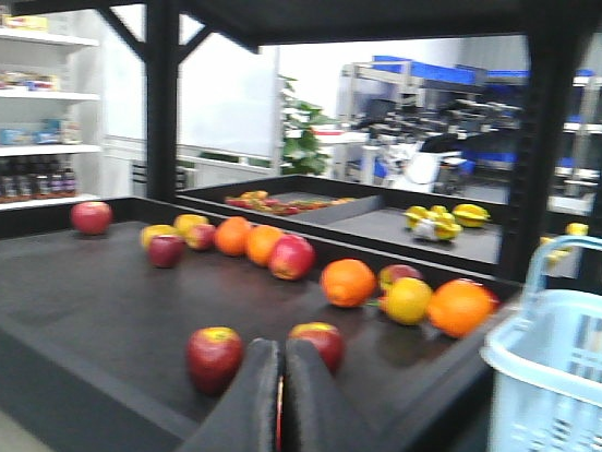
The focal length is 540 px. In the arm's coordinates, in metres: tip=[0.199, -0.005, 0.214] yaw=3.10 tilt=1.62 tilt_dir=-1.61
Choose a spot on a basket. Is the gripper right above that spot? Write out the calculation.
Basket: at (562, 403)
Going straight down, the gripper lands: below the image
Error right in the image ≈ 0.259 m
Error up in the image ≈ 0.293 m
Image right, in the arm's axes = (cos(yaw), sin(yaw)) = (cos(3.10), sin(3.10)) = (-0.999, 0.042)
Image up, in the arm's axes = (-sin(yaw), cos(yaw)) = (-0.042, -0.999)
Move = error right * image right + error up * image up = 0.259 * (-0.999, 0.042) + 0.293 * (-0.042, -0.999) = (-0.271, -0.282) m
Goal = tip + move = (0.199, -0.005) + (-0.271, -0.282) = (-0.072, -0.287) m
Distance to move = sqrt((-0.271)^2 + (-0.282)^2) = 0.391 m
Lined up (within 0.02 m)? 0.391 >= 0.02, so no
